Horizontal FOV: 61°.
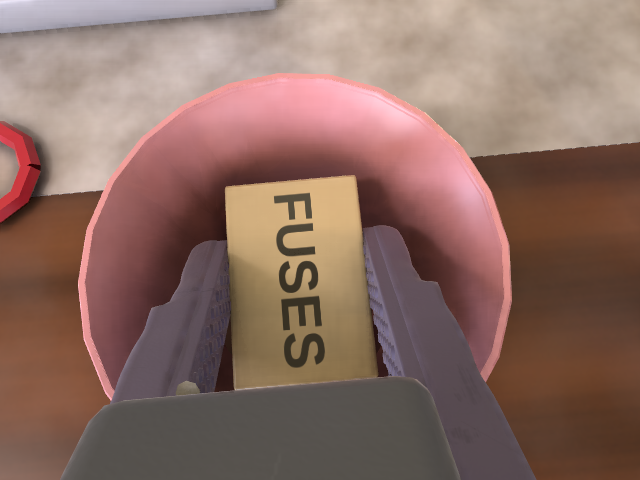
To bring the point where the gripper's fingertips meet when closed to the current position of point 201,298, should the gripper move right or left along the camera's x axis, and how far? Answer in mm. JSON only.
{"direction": "left", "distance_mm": 22}

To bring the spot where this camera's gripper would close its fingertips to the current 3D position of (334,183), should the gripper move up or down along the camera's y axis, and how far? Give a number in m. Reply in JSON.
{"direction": "up", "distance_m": 0.023}

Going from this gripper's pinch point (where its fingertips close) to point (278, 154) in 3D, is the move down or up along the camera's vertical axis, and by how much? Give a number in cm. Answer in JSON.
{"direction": "up", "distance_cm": 3.3}

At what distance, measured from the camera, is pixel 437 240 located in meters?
0.164

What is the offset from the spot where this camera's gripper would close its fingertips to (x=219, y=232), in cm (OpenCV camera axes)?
(-2.8, -0.8, 1.9)

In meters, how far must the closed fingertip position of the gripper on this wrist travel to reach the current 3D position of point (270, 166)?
0.033

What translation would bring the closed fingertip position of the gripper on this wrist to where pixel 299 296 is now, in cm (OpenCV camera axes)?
(0.1, 1.1, -1.4)

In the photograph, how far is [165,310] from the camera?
12.7cm

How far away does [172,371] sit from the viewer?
10.5 cm

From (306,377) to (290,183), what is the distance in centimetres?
5.7

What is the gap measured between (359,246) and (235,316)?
41 mm

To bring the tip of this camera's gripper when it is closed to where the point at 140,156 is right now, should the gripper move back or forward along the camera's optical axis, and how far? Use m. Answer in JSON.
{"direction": "back", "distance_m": 0.020}

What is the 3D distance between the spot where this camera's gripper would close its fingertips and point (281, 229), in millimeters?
13

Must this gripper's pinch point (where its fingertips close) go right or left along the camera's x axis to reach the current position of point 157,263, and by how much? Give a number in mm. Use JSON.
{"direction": "left", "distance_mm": 42}

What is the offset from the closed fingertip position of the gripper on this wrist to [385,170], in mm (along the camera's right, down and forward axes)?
(27, -27, 1)

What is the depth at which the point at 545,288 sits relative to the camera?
0.200 metres

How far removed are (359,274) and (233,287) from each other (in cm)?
3.6

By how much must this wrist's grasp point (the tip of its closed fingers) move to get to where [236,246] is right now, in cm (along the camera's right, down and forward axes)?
(-1.8, -0.4, -0.9)

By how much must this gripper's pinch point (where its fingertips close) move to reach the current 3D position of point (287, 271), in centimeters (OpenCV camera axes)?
(-0.2, 0.4, -1.2)

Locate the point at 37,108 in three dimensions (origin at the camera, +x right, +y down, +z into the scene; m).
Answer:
(-0.116, -0.054, 0.223)
